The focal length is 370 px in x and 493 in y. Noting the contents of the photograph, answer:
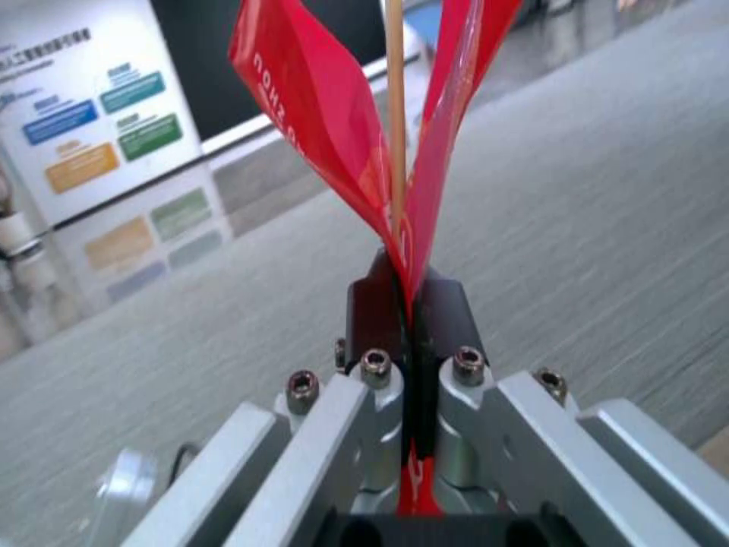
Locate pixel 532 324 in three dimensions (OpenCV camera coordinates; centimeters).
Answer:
(42.7, 9.8, 93.5)

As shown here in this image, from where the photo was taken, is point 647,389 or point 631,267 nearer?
point 647,389

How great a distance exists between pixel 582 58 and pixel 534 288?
8.401ft

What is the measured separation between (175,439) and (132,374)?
454mm

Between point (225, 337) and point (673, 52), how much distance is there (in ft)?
9.117

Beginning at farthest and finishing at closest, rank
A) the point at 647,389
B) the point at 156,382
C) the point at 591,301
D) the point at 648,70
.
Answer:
the point at 648,70 → the point at 156,382 → the point at 591,301 → the point at 647,389

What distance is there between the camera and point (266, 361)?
47.01 inches

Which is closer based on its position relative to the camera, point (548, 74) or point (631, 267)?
point (631, 267)

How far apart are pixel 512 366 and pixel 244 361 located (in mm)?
840

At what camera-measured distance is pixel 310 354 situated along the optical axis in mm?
1148

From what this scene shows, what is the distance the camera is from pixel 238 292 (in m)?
1.637

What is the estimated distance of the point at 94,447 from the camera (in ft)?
3.603

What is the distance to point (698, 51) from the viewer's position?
204.1 centimetres

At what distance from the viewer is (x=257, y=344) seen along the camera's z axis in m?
1.289

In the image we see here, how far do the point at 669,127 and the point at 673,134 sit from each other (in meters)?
0.078

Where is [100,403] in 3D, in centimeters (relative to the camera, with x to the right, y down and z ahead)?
(-92.6, 34.2, 128.0)

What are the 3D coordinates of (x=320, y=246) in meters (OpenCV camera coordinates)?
(-0.207, -0.092, 1.729)

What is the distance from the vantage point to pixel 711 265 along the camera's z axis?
873 millimetres

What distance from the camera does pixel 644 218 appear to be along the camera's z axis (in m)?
1.099

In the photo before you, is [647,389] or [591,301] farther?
[591,301]

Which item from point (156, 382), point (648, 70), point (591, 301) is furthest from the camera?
point (648, 70)

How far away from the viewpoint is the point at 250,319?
1428mm

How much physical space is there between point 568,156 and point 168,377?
1752 millimetres
